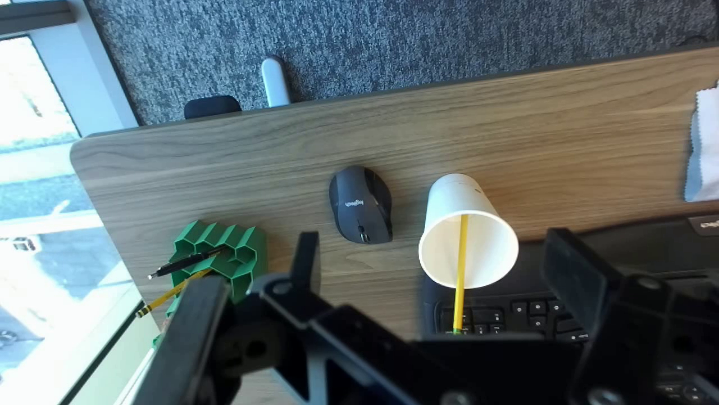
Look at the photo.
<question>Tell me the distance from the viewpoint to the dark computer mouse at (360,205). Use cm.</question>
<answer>Close to 45.3 cm.</answer>
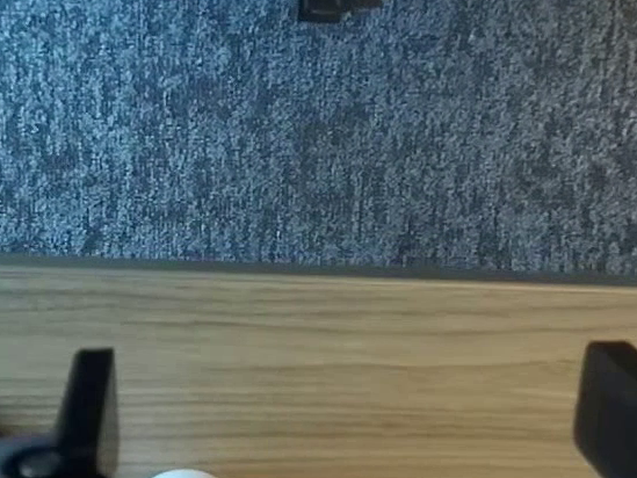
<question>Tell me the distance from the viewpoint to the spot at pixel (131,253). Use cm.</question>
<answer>Close to 116.0 cm.</answer>
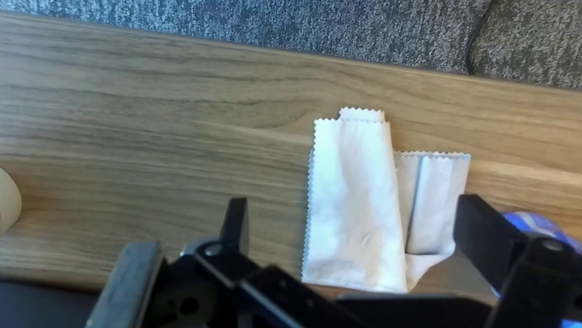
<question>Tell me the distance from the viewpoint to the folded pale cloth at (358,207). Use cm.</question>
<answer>Close to 25.1 cm.</answer>
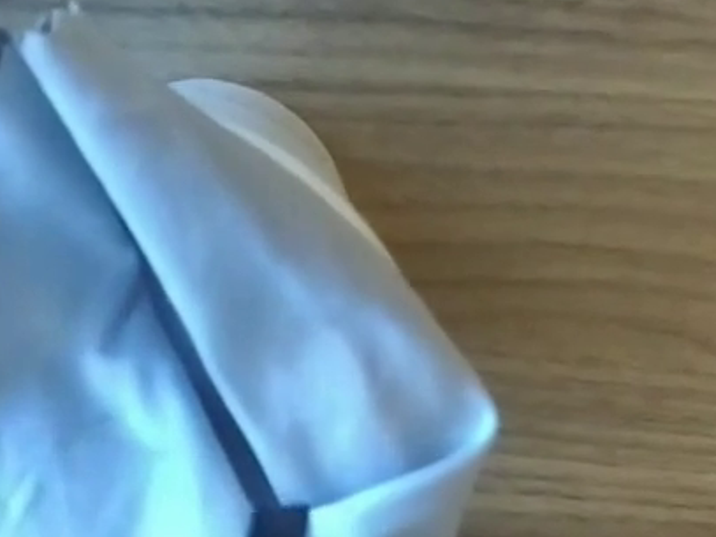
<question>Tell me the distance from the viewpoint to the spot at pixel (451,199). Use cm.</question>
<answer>Close to 27.1 cm.</answer>
